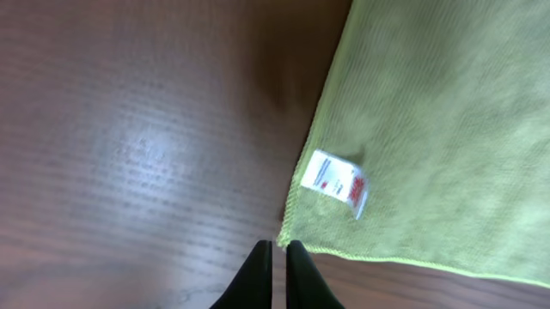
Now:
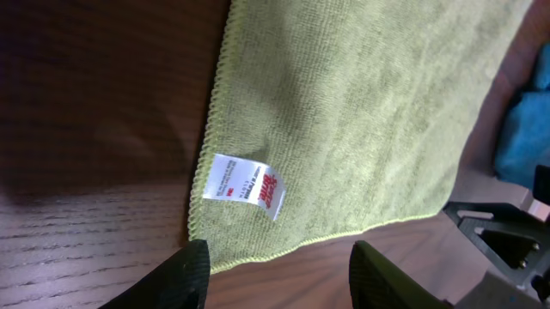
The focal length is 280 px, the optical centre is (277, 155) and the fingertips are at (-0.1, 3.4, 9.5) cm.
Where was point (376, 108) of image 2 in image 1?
[502, 137]
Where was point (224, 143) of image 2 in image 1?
[323, 143]
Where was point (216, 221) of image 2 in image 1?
[309, 207]
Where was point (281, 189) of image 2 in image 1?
[365, 191]
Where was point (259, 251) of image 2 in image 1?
[344, 247]
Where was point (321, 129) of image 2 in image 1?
[420, 147]
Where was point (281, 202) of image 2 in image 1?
[364, 204]
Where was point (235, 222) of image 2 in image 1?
[326, 214]
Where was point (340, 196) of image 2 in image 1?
[445, 224]
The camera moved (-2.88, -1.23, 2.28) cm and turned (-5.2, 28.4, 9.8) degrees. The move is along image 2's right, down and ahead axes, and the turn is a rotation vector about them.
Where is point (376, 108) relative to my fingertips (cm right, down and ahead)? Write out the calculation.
Match in image 1: (502, 137)
Lens distortion: small
With the camera's turn undone = (502, 137) rotated by (5.2, -28.4, -9.8) degrees = (324, 97)
Disparity in x = 324 - 376 = -52 px
Pixels from centre = 324 - 277 = 47 px
Depth = (focal length * move right - pixels from centre * move ahead) / disparity = (280 * (-2.88) - 47 * 2.28) / (-52) = (-806.4 - 107.16) / (-52) = -913.56 / (-52) = 17.6 cm
Right of the camera = (x - centre x) * depth / focal length = (376 - 277) * 17.6 / 280 = 6.2 cm
Down from the camera = (y - centre y) * depth / focal length = (108 - 155) * 17.6 / 280 = -3.0 cm
From the fingertips = (right, down, depth) - fingertips = (6.2, -3.0, 17.6) - (-0.1, 3.4, 9.5) = (6.3, -6.4, 8.1) cm
Is that point where the fingertips would close? no
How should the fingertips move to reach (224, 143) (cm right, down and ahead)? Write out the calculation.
Match in image 1: (323, 143)
Lens distortion: small
With the camera's turn undone = (323, 143) rotated by (5.2, -28.4, -9.8) degrees = (175, 120)
Disparity in x = 175 - 224 = -49 px
Pixels from centre = 175 - 277 = -102 px
Depth = (focal length * move right - pixels from centre * move ahead) / disparity = (280 * (-2.88) - (-102) * 2.28) / (-49) = (-806.4 - (-232.56)) / (-49) = -573.84 / (-49) = 11.7 cm
Right of the camera = (x - centre x) * depth / focal length = (224 - 277) * 11.7 / 280 = -2.2 cm
Down from the camera = (y - centre y) * depth / focal length = (143 - 155) * 11.7 / 280 = -0.5 cm
From the fingertips = (right, down, depth) - fingertips = (-2.2, -0.5, 11.7) - (-0.1, 3.4, 9.5) = (-2.1, -3.9, 2.2) cm
Is that point where the fingertips would close? no
